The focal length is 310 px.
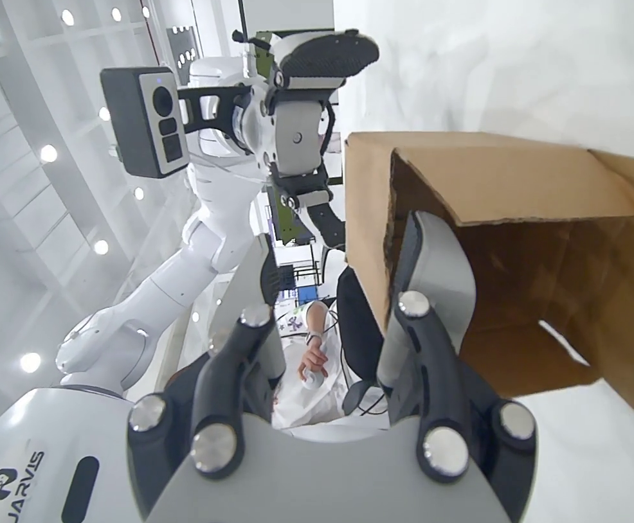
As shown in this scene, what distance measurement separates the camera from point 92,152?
4.765 m

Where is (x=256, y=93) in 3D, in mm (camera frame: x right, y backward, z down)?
(-46, -224, -128)

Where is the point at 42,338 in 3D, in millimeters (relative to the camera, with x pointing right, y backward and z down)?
(-3620, -4205, 1018)

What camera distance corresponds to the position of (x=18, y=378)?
3875 millimetres

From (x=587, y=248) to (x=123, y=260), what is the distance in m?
6.393

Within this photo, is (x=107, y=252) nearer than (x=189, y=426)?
No

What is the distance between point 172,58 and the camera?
5672 millimetres

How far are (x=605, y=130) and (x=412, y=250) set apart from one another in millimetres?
88

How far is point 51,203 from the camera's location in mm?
4396

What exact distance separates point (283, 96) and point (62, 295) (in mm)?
5643

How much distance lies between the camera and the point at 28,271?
423.0cm

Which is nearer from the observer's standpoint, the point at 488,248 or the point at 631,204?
the point at 631,204

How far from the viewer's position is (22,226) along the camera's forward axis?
405.0 centimetres

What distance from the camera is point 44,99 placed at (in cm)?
400.0

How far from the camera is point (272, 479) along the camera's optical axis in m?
0.058

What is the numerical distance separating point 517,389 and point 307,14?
5.189 feet

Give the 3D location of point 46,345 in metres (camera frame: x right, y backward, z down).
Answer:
(-3.589, -4.246, 1.119)

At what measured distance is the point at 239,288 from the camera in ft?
0.330

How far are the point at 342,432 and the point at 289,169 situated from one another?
1.415 ft

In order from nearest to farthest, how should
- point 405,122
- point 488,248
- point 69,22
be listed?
point 488,248 < point 405,122 < point 69,22

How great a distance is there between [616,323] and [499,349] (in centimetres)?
4.5

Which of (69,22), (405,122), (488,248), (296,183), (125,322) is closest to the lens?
(488,248)

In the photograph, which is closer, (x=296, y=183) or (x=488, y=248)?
(x=488, y=248)
